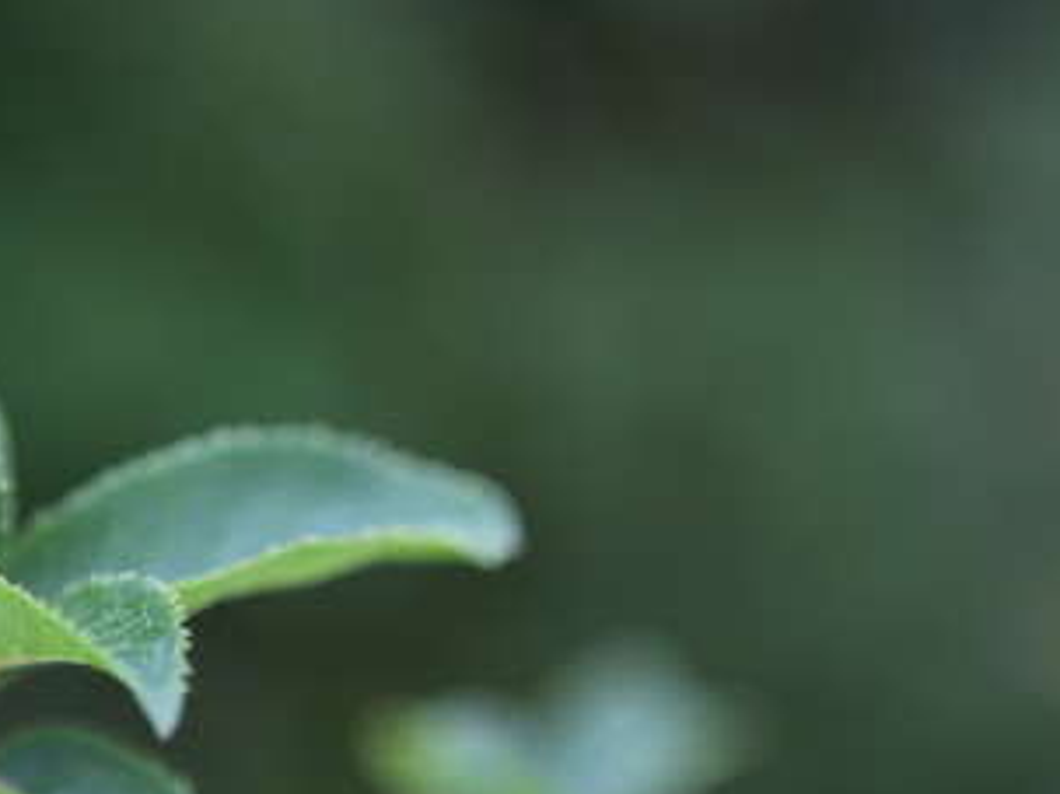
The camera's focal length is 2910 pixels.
Query: How far into the scene is the green leaf at 264,515, counting from the camera? Report lengths in centimeters.
Result: 13.4 centimeters.
Query: Under 7.8 centimeters from the camera, pixel 260,515? Reply YES or NO.
Result: NO.
